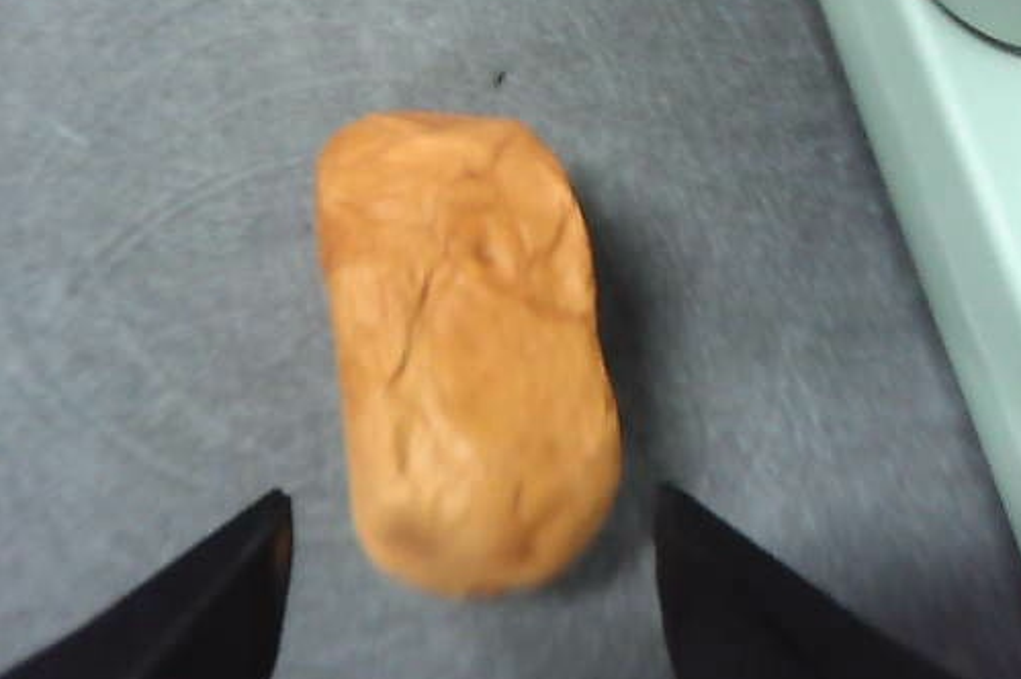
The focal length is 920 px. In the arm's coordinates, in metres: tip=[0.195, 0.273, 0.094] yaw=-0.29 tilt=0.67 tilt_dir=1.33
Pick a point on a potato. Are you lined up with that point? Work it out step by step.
Potato: pixel (467, 346)
Where the gripper would land if lowered straight down: (480, 528)
Gap right in the picture ≈ -0.003 m
Gap up in the picture ≈ 0.030 m
Picture right, in the arm's axes = (cos(yaw), sin(yaw)) = (cos(-0.29), sin(-0.29)) = (0.958, -0.286)
Picture up, in the arm's axes = (-sin(yaw), cos(yaw)) = (0.286, 0.958)
Move = gap right × picture right + gap up × picture up = -0.003 × (0.958, -0.286) + 0.030 × (0.286, 0.958) = (0.006, 0.030) m
New position = tip + move = (0.195, 0.273) + (0.006, 0.030) = (0.201, 0.303) m
Length of the move = √(0.006² + 0.030²) = 0.031 m
Lined up (within 0.02 m)? 0.031 ≥ 0.02, so no
